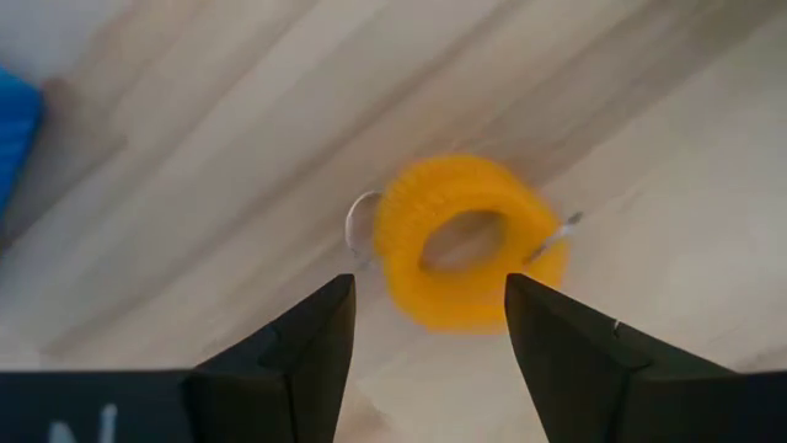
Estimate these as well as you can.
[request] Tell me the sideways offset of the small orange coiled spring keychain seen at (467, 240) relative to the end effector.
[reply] From here, 1.3cm to the right.
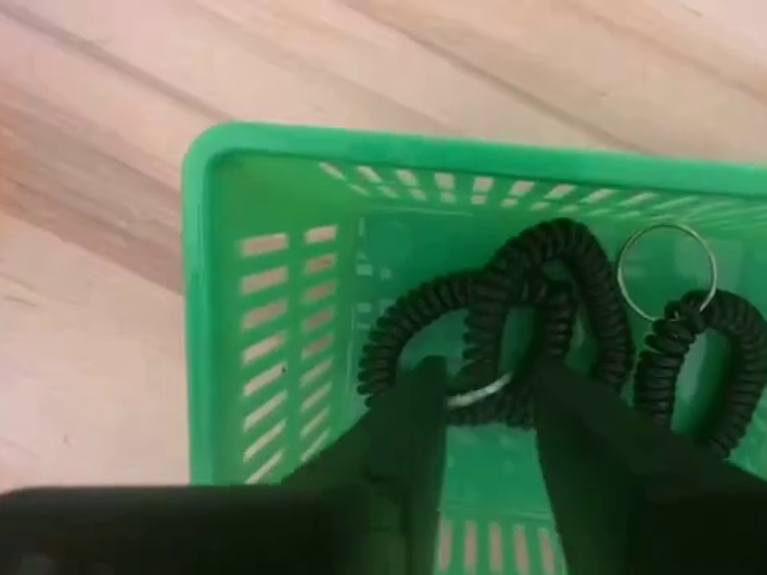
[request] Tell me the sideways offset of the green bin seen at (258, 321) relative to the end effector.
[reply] From here, 4.6cm to the left.
